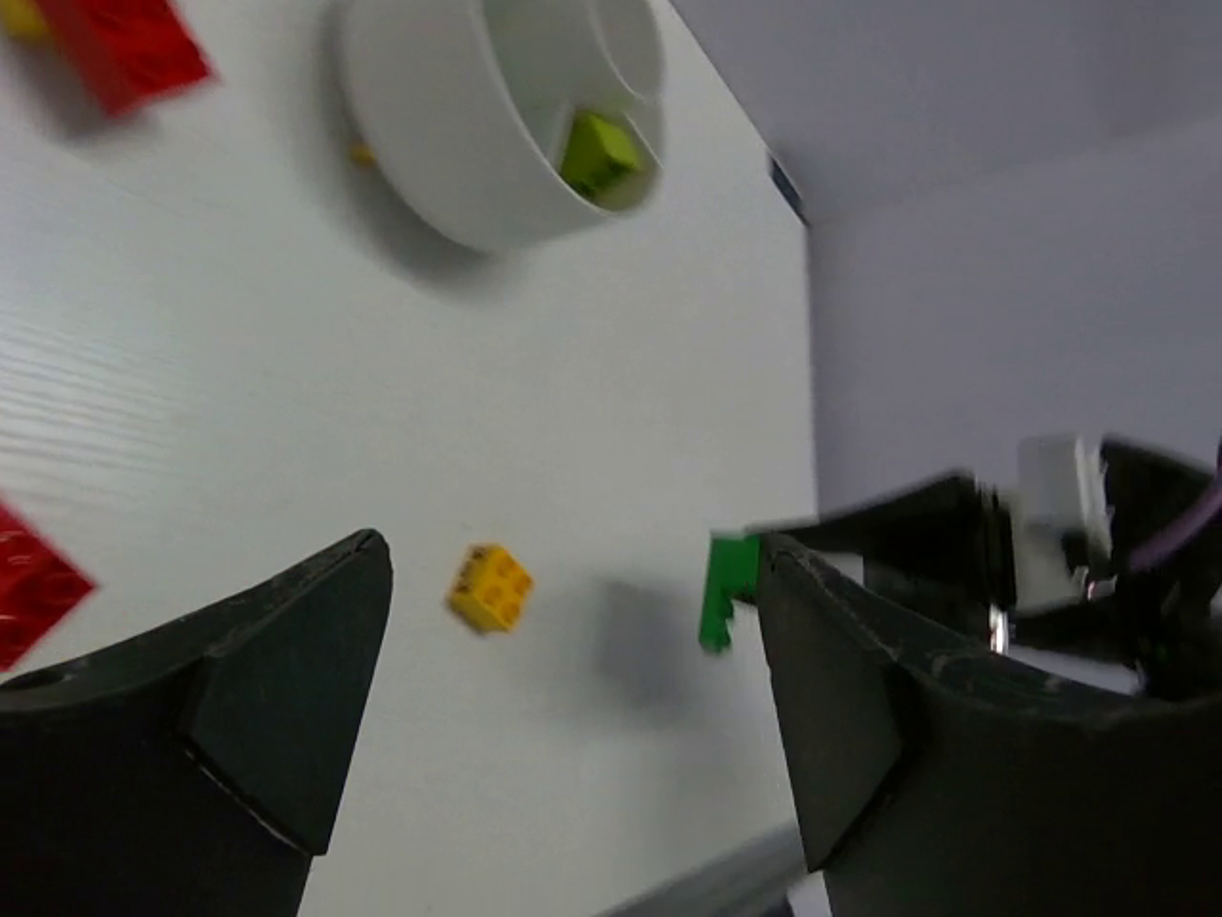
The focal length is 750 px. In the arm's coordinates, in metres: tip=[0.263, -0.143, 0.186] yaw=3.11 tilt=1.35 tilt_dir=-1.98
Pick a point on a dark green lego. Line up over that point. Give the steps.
Dark green lego: pixel (732, 574)
Where the gripper would land: (123, 587)
Error right in the picture ≈ 0.260 m
Error up in the picture ≈ 0.023 m
Picture right, in the arm's axes = (cos(yaw), sin(yaw)) = (cos(3.11), sin(3.11)) = (-1.000, 0.032)
Picture up, in the arm's axes = (-sin(yaw), cos(yaw)) = (-0.032, -1.000)
Move = error right × picture right + error up × picture up = 0.260 × (-1.000, 0.032) + 0.023 × (-0.032, -1.000) = (-0.261, -0.015) m
Target = tip + move = (0.263, -0.143) + (-0.261, -0.015) = (0.002, -0.158) m
Distance to move = √((-0.261)² + (-0.015)²) = 0.261 m
Lined up to begin with (within 0.02 m)? 0.261 ≥ 0.02, so no
